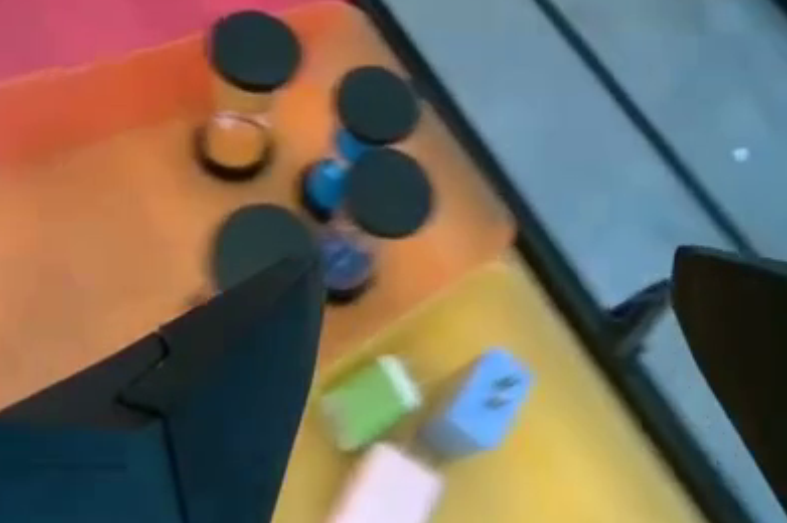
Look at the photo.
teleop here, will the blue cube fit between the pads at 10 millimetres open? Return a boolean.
false
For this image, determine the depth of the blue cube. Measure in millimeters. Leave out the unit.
312
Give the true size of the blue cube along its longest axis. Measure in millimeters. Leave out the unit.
67
